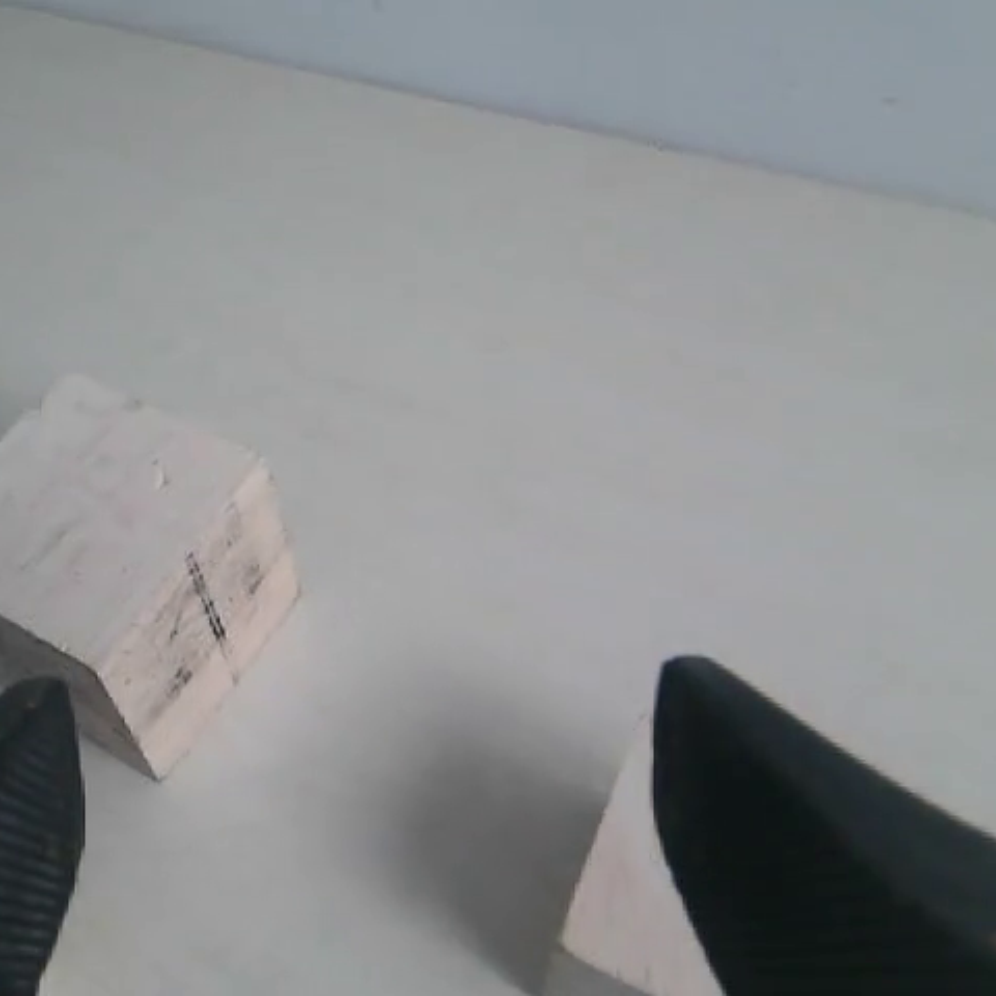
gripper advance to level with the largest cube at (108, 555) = 16 centimetres
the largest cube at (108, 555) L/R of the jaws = Left
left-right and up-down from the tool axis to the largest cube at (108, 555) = Left 7 centimetres; down 5 centimetres
